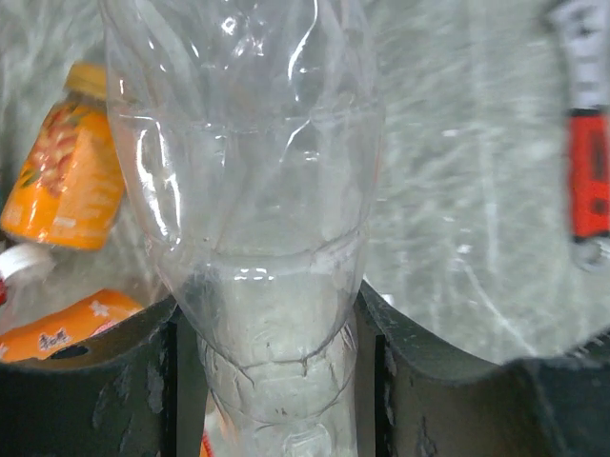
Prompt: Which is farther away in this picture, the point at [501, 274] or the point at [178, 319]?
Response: the point at [501, 274]

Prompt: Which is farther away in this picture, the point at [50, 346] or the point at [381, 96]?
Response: the point at [381, 96]

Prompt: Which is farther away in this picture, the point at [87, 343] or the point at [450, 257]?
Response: the point at [450, 257]

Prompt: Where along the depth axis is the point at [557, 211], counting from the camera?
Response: 346 millimetres

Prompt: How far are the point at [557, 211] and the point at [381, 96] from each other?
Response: 179 millimetres

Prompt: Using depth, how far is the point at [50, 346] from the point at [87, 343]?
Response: 195 millimetres

